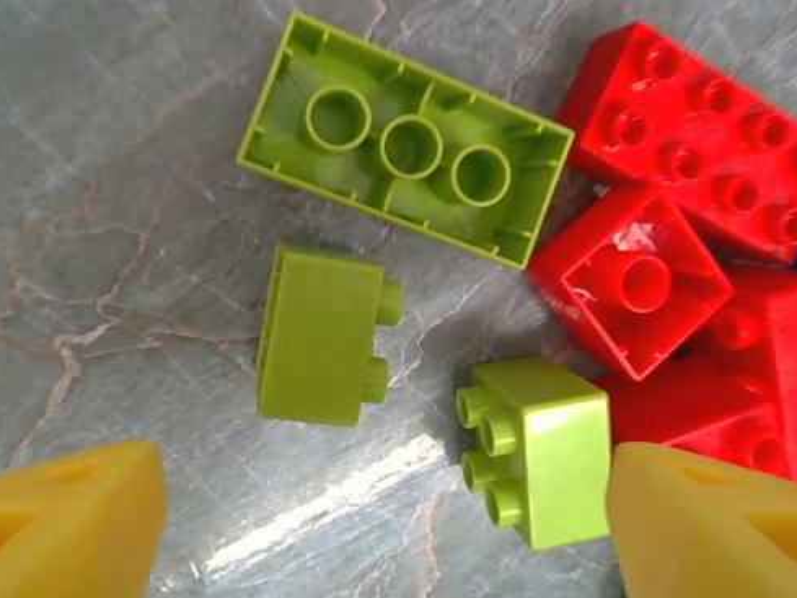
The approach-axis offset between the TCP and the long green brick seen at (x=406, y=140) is 2.5 inches.
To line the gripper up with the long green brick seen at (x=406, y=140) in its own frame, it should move 0.2 inches right and 1.2 inches up.
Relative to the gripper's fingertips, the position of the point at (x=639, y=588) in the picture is lower.
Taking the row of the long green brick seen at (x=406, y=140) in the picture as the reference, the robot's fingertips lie below it.
